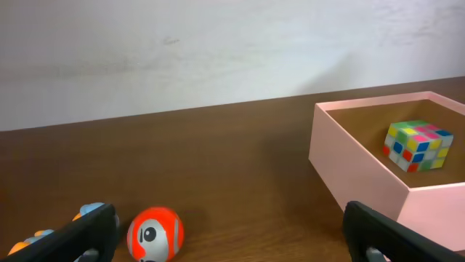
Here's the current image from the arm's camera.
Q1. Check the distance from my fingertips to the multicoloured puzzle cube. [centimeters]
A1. 33.6cm

